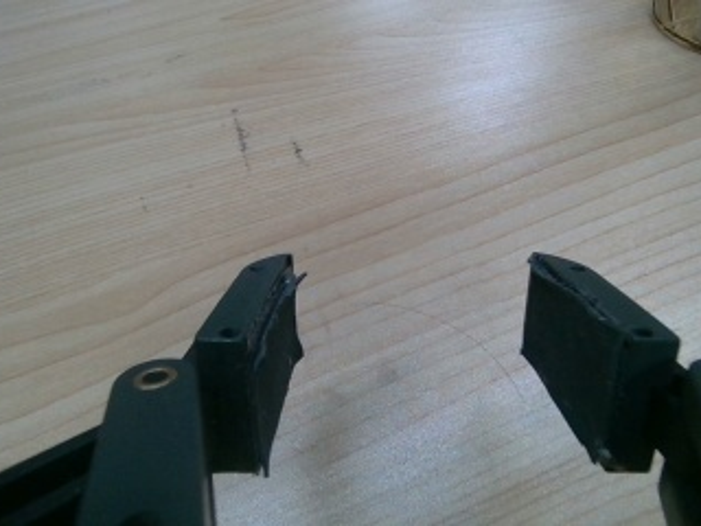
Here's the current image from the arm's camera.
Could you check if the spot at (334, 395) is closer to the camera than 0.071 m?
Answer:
no
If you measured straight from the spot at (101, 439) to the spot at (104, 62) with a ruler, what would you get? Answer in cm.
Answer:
24.4 cm
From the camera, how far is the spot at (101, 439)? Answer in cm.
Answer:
5.9 cm
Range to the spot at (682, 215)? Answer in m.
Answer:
0.161 m
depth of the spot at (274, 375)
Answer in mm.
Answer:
86 mm
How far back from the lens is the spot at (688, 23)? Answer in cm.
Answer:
20.6 cm
